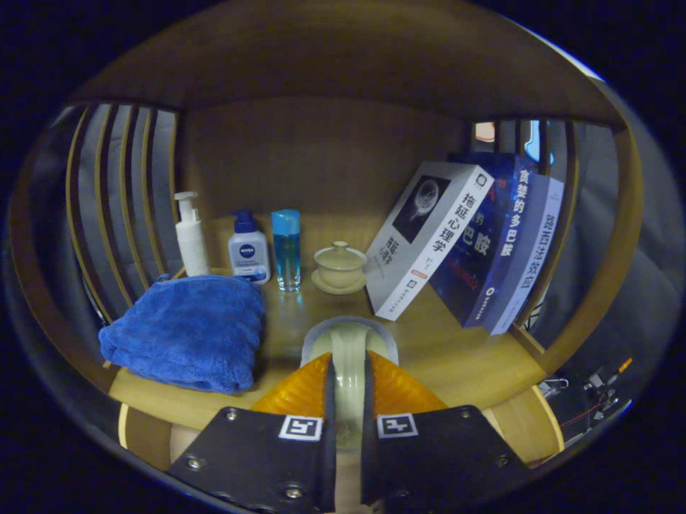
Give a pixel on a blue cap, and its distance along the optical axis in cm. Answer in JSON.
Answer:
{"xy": [244, 223], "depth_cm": 32.1}

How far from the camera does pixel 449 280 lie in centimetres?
33.2

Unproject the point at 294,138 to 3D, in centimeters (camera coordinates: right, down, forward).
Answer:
(-8.0, -22.1, 32.8)

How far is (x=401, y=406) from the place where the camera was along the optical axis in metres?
0.072

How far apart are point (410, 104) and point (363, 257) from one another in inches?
12.54

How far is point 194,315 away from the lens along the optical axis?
0.202 m

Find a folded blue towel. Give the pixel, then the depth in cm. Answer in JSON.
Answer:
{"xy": [189, 332], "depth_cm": 17.8}

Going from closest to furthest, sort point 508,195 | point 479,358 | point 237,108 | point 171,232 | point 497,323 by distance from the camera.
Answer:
point 508,195, point 479,358, point 497,323, point 237,108, point 171,232

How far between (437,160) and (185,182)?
456mm

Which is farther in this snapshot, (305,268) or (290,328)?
(305,268)

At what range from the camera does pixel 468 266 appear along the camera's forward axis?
0.284 m

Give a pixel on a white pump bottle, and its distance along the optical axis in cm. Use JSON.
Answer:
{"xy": [191, 240], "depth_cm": 29.9}

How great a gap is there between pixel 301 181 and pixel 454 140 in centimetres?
29.6

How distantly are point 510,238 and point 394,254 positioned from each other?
157 mm

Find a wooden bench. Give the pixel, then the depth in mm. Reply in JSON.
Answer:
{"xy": [461, 357], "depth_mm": 231}

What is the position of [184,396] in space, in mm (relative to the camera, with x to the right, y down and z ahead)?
(-164, 158, 152)

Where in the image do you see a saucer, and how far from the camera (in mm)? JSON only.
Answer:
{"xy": [344, 290], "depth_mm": 342}

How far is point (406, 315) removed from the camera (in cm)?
31.2

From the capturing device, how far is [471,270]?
0.904 feet

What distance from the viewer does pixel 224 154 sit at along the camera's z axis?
321 mm

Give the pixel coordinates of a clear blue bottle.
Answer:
[286,250]

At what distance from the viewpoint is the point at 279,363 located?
22.2cm

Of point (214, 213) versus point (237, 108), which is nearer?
point (237, 108)
